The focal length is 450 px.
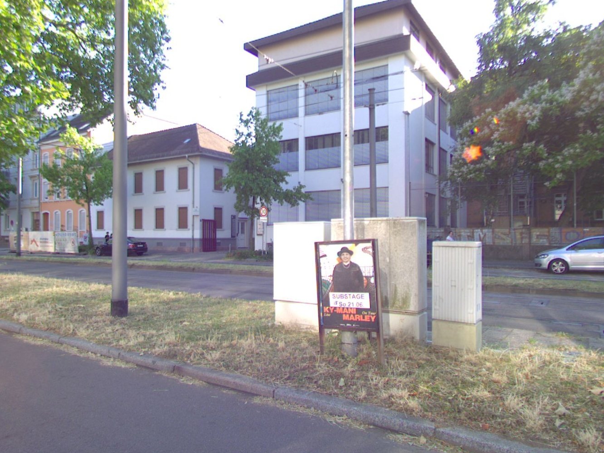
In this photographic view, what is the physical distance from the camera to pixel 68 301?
7.99m

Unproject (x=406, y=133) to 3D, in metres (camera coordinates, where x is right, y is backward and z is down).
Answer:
(6.34, -28.61, -5.51)

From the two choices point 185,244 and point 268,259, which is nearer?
point 268,259

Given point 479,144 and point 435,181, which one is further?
point 435,181

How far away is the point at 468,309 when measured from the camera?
32.5 ft

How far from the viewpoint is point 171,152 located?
126 feet

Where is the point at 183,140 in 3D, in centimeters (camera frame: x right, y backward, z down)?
(-1088, -4053, -766)

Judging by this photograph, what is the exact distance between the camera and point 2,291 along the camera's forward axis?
9.19 metres

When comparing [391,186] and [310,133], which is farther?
[310,133]

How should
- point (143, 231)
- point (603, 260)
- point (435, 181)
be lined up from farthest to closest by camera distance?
point (143, 231) → point (435, 181) → point (603, 260)

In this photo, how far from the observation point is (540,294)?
12.2m

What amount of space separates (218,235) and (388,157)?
16.5 meters

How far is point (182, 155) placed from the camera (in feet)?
120

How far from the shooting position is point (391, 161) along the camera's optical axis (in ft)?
93.4

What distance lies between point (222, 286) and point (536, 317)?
8.33m

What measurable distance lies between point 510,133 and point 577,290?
48.9 feet

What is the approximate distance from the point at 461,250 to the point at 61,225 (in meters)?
49.0

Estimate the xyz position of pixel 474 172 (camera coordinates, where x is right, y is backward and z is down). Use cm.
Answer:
(894, -2491, -277)

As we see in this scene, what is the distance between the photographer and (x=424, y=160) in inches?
1253

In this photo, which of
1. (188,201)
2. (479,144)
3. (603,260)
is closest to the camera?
(603,260)

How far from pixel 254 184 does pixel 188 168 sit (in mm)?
12505

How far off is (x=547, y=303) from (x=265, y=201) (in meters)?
19.2

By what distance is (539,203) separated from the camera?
4176 centimetres
